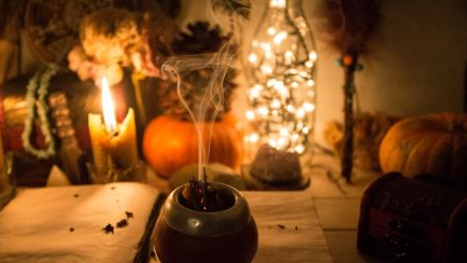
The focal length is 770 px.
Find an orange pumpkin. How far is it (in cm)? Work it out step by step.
Location: (184, 143)
Endpoints: (143, 144), (240, 141)
Size in the image = √((240 - 143)² + (144 - 141)²) = 97 px
Physical size ≈ 12.1 cm
Distance = focal length × physical size / size in the image = 770 × 12.1 / 97 = 96.1 cm
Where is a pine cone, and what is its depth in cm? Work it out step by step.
Location: (195, 79)
Endpoints: (183, 119), (208, 23)
Size in the image = √((208 - 183)² + (119 - 23)²) = 99 px
Physical size ≈ 11.9 cm
Distance = focal length × physical size / size in the image = 770 × 11.9 / 99 = 92.6 cm
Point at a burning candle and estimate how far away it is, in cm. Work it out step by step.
Location: (112, 137)
Endpoints: (104, 78), (115, 168)
Size in the image = √((115 - 104)² + (168 - 78)²) = 91 px
Physical size ≈ 9.8 cm
Distance = focal length × physical size / size in the image = 770 × 9.8 / 91 = 82.9 cm
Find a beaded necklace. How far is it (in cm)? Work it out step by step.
Location: (41, 112)
Endpoints: (37, 156), (40, 71)
Size in the image = √((40 - 37)² + (156 - 71)²) = 85 px
Physical size ≈ 10.1 cm
Distance = focal length × physical size / size in the image = 770 × 10.1 / 85 = 91.5 cm
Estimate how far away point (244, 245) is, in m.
0.632
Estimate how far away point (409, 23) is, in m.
0.950
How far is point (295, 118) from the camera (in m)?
0.952
